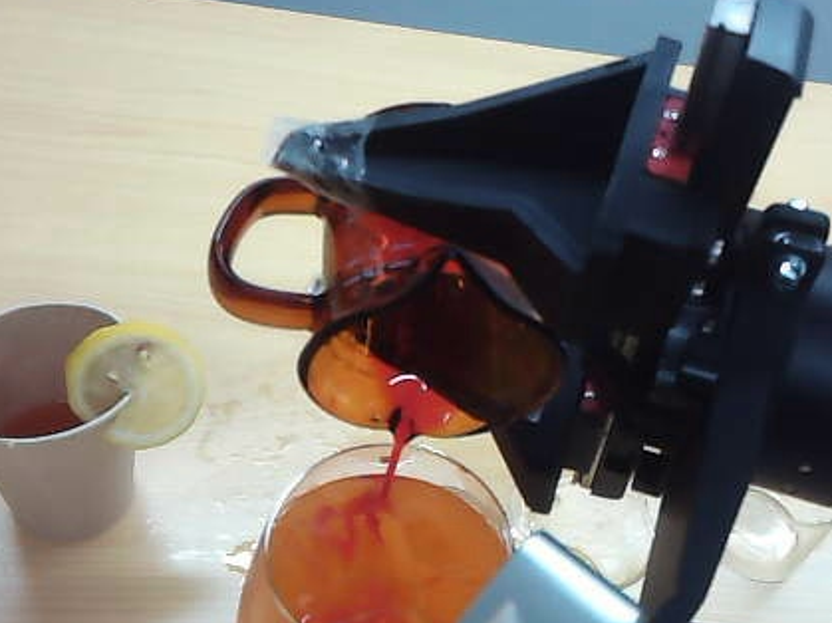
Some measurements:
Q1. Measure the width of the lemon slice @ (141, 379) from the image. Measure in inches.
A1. 2.1 in

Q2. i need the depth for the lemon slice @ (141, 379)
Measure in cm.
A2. 36.8 cm

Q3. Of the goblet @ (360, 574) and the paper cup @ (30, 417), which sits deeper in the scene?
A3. The paper cup

